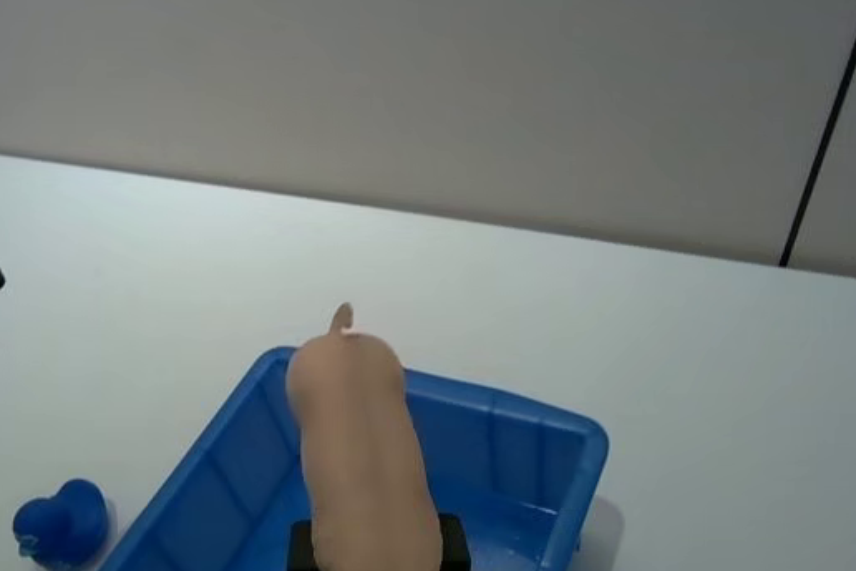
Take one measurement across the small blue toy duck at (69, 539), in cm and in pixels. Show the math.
True span ≈ 4.5 cm
Edge pixels: (48, 497), (84, 568)
Apparent span = √((84 - 48)² + (568 - 497)²) = 80 px
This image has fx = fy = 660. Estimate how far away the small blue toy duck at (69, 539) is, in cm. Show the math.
Depth = focal length · true span / apparent span = 660 · 4.5 / 80 = 37.1 cm
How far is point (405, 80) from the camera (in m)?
0.469
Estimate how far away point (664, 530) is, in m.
0.315
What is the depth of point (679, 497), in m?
0.325
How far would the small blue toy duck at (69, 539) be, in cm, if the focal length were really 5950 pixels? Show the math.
Depth = focal length · true span / apparent span = 5950 · 4.5 / 80 = 334.7 cm
